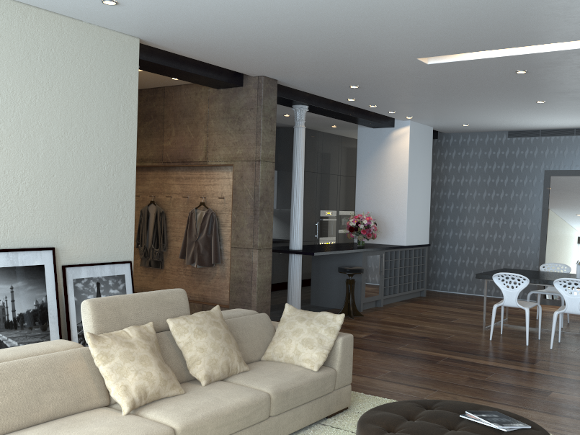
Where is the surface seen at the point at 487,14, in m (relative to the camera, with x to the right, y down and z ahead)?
(1.46, -1.51, 4.68)

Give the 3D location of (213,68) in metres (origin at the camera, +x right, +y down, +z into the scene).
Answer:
(-0.83, -1.63, 7.04)

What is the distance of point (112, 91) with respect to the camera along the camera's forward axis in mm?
5609

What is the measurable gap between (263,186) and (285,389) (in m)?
3.58

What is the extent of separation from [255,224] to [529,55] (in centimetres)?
339

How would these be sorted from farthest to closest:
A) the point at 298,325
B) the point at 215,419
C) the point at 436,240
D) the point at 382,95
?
the point at 436,240 > the point at 382,95 > the point at 298,325 > the point at 215,419

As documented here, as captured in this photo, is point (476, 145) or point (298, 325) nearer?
point (298, 325)

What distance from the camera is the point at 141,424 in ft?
10.8

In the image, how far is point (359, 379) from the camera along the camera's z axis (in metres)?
5.66

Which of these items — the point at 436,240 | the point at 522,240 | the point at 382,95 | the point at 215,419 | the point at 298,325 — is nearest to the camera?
the point at 215,419

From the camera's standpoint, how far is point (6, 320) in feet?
15.7

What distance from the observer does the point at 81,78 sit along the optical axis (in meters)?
5.36

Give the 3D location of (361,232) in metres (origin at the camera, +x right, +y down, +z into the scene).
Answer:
(1.10, 0.23, 9.76)

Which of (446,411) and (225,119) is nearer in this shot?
(446,411)

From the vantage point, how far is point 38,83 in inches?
199

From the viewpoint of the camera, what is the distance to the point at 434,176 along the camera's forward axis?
12.1 meters

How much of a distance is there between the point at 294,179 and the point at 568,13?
466 centimetres

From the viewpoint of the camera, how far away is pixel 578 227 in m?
10.5

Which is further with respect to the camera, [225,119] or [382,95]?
[382,95]

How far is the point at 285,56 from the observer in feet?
20.7

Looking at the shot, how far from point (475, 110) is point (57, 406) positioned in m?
7.42

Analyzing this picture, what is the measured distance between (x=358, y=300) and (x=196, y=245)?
282 cm

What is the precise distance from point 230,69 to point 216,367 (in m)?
3.89
